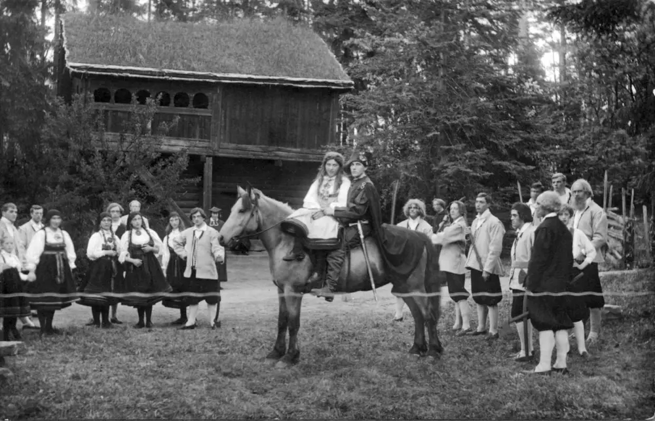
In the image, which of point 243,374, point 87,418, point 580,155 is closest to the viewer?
point 87,418

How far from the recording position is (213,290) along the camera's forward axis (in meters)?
7.63

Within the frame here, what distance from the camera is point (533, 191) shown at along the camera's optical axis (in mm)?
7133

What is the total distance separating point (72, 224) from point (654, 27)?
5.59 meters

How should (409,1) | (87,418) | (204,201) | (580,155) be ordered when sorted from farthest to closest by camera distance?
1. (204,201)
2. (409,1)
3. (580,155)
4. (87,418)

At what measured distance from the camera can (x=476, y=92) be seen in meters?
8.02

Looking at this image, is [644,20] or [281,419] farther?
[644,20]

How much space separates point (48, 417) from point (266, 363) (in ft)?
6.11

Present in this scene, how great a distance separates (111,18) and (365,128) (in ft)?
22.2

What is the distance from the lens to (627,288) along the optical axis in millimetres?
6945

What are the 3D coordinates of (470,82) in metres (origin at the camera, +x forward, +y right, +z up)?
(8.07, 1.61, 1.44)

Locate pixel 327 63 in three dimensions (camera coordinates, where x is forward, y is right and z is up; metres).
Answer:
(14.94, 0.01, 3.04)

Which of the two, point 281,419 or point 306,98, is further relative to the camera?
point 306,98

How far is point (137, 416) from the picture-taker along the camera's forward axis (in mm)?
5102

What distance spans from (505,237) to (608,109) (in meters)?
1.59

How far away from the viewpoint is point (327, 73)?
14672mm

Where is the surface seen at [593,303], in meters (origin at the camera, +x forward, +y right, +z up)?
(6.48, 2.39, -0.84)

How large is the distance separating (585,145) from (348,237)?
245 centimetres

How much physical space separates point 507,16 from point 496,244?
230cm

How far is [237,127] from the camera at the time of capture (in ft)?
46.5

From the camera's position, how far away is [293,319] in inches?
252

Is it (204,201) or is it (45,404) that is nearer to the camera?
(45,404)

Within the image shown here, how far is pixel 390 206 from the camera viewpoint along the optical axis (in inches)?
310
